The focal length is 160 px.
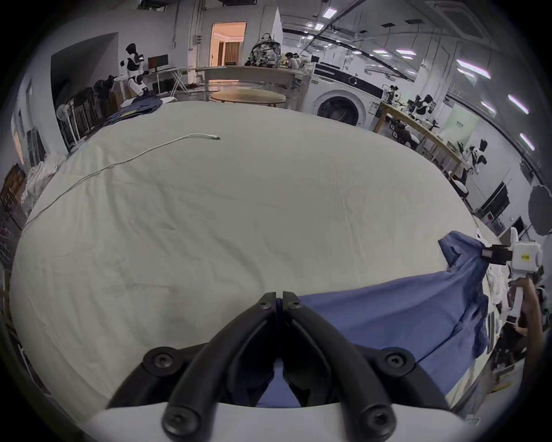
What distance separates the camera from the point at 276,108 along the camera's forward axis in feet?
2.029

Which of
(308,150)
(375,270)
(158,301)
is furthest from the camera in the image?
(308,150)

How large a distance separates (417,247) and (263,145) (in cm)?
42.3

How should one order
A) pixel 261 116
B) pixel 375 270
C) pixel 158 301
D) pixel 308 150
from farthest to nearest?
1. pixel 261 116
2. pixel 308 150
3. pixel 375 270
4. pixel 158 301

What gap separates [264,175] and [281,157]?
8.2cm

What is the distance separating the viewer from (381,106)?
3.080ft

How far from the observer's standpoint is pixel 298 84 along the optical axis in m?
1.003

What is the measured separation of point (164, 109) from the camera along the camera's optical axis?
0.489 meters

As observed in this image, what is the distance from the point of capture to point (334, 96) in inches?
37.24

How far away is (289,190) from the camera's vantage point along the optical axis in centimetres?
28.6

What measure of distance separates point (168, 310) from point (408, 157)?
1011 mm

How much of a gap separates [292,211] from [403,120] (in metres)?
1.569

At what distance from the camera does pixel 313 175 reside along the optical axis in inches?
12.83

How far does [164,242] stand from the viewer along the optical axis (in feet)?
0.608

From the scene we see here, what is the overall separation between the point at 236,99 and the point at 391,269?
1.494 m

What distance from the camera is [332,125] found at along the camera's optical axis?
603 mm

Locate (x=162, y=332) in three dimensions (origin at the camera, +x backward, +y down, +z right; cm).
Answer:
(-12.4, 12.2, -12.5)

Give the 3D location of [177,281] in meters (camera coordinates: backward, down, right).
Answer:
(-0.163, 0.071, -0.117)

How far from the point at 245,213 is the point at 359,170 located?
32.6 cm

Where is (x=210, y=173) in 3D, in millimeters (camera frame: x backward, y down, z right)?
(-278, -89, -120)

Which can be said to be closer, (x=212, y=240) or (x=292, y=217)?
(x=212, y=240)

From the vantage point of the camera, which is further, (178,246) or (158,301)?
(178,246)

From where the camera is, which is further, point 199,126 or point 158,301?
point 199,126
